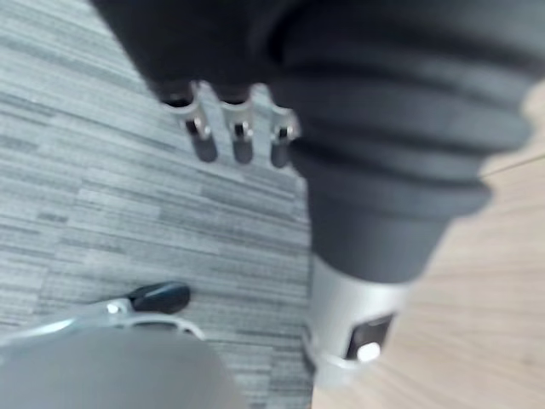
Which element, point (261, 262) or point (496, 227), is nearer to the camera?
point (496, 227)

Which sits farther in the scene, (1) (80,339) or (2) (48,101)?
(2) (48,101)

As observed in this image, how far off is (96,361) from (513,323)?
16.50 inches

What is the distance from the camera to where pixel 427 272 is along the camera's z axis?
1.347 ft

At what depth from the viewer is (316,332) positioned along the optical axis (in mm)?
92

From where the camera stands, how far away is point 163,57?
6.3 cm

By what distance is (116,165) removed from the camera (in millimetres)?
552

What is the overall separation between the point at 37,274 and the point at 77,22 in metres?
0.553

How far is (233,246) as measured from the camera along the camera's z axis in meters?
0.609

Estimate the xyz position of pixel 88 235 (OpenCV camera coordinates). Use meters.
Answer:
(-0.375, 0.054, 0.507)

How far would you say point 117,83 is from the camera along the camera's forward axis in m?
0.589

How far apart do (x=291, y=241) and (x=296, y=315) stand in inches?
7.19

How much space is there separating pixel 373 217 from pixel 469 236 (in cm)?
40.8

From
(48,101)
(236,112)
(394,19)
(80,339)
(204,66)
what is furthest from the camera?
(48,101)

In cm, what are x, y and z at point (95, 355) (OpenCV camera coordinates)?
(-11.7, 9.4, 16.4)

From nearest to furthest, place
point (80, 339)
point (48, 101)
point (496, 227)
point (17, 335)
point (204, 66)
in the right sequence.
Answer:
1. point (204, 66)
2. point (80, 339)
3. point (17, 335)
4. point (496, 227)
5. point (48, 101)

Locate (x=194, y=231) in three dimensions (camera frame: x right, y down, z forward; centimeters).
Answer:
(-19.2, 5.1, 58.4)

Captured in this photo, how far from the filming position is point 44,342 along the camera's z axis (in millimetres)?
168

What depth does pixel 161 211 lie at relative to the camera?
1.857 feet

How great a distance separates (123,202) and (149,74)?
551 mm

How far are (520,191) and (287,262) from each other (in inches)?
18.25

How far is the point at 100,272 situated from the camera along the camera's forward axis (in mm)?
502

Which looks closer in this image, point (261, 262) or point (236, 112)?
point (236, 112)
